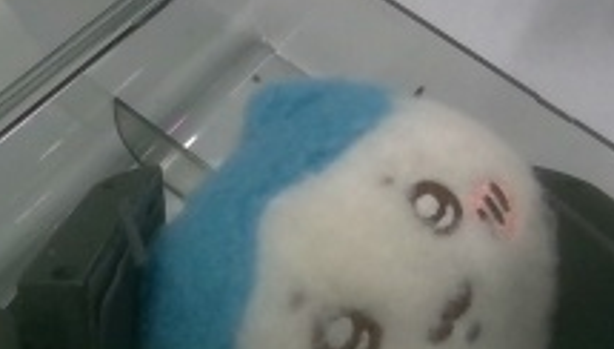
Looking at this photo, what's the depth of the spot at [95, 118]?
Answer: approximately 15.2cm
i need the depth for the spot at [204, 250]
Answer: approximately 6.9cm
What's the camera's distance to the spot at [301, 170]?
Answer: approximately 7.0cm
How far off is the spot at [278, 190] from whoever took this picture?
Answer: approximately 6.8cm
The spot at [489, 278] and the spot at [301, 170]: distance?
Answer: approximately 2.4cm
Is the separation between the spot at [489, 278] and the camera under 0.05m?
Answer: no
